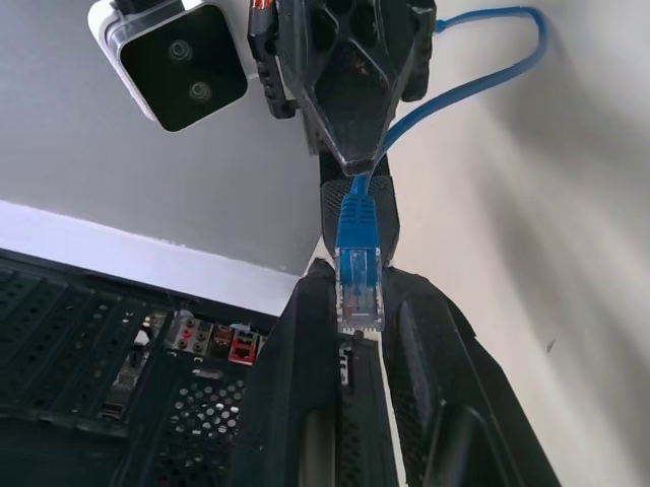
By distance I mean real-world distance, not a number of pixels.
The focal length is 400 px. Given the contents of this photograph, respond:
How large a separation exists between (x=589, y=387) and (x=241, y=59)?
0.19 meters

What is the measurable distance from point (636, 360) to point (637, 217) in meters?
0.06

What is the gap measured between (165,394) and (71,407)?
0.05m

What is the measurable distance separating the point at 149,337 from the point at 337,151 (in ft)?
0.86

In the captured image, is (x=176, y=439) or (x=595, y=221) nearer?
(x=595, y=221)

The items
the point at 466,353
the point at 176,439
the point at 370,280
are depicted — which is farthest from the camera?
the point at 176,439

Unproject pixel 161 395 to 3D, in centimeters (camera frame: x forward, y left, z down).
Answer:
(25.7, 10.6, 9.7)

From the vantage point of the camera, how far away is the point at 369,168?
0.08 metres

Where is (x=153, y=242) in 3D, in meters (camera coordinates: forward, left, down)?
(0.942, 0.405, -0.005)

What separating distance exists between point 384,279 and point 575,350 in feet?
0.42

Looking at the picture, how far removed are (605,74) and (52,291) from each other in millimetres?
374

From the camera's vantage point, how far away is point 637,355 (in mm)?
141

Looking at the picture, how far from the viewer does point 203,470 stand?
0.23 meters

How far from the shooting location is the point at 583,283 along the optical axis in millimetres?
172

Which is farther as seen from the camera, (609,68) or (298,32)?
(609,68)

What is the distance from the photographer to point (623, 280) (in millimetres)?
154

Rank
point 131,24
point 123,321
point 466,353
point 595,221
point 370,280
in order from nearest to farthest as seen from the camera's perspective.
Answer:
point 466,353, point 370,280, point 131,24, point 595,221, point 123,321

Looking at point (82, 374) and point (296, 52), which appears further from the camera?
point (82, 374)

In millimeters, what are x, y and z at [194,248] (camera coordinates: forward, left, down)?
(955, 312, 7)

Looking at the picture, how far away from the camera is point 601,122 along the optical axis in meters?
0.19

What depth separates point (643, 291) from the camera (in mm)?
145

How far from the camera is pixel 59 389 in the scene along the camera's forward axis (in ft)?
0.79

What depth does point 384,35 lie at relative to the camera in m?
0.08
